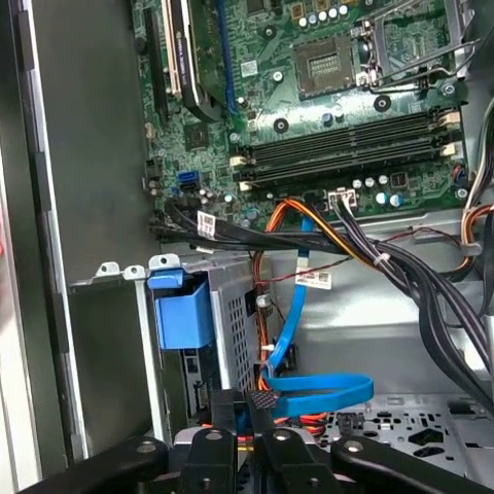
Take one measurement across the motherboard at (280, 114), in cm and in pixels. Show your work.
Actual size ~ 24.5 cm
Edges: (144, 114), (459, 114)
Size in the image = 459 - 144 = 315 px
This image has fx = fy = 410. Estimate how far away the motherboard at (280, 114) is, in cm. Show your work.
Distance from the camera = focal length * actual size / size in the image = 410 * 24.5 / 315 = 31.9 cm
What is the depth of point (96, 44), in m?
0.297
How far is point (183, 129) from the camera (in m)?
0.350
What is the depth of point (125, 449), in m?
0.106
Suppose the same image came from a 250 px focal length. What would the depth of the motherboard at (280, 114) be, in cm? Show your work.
Distance from the camera = focal length * actual size / size in the image = 250 * 24.5 / 315 = 19.4 cm
